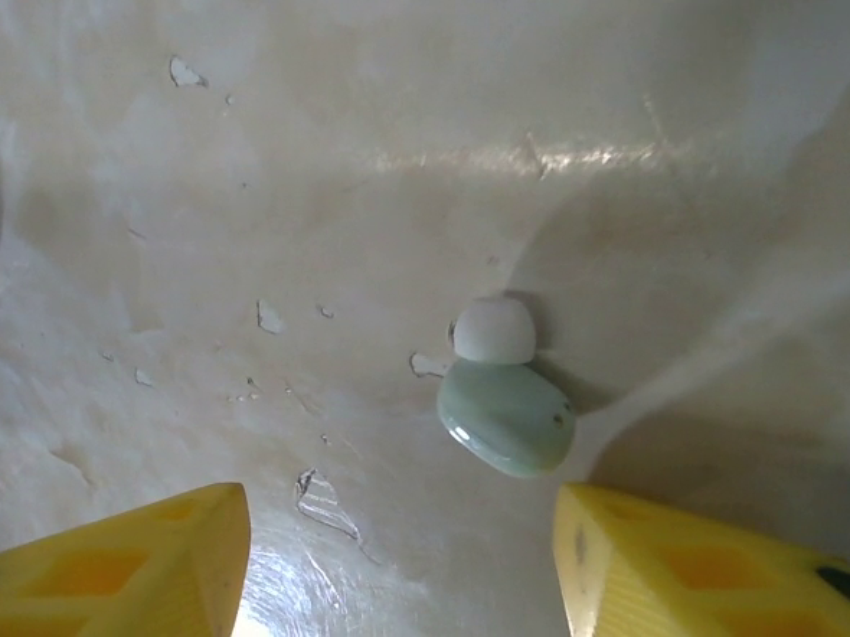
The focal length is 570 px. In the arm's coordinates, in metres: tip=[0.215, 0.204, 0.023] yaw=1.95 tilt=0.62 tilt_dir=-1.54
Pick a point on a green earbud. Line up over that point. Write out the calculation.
Green earbud: pixel (507, 414)
Where the gripper would land: (443, 472)
Gap right in the image ~ 0.015 m
Gap up in the image ~ 0.020 m
Image right, in the arm's axes = (cos(yaw), sin(yaw)) = (cos(1.95), sin(1.95)) = (-0.370, 0.929)
Image up, in the arm's axes = (-sin(yaw), cos(yaw)) = (-0.929, -0.370)
Move = gap right * image right + gap up * image up = 0.015 * (-0.370, 0.929) + 0.020 * (-0.929, -0.370) = (-0.024, 0.007) m
Target = tip + move = (0.215, 0.204) + (-0.024, 0.007) = (0.191, 0.211) m
Distance to move = sqrt((-0.024)**2 + 0.007**2) = 0.025 m
Lined up before the move (within 0.02 m)? 0.025 >= 0.02, so no
